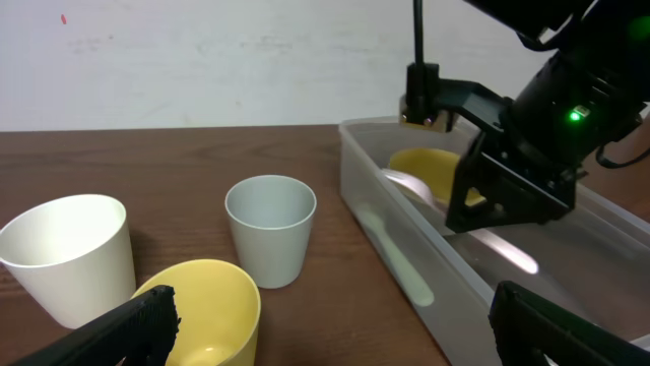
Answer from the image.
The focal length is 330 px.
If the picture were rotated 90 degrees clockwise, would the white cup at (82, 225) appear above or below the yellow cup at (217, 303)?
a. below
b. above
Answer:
b
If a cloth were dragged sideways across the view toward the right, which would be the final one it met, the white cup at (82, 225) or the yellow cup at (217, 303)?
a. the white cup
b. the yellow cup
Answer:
b
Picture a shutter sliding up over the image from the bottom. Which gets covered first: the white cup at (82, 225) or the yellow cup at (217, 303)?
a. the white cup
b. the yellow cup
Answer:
b
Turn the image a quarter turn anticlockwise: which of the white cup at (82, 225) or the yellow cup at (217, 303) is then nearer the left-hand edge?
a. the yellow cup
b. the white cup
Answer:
b
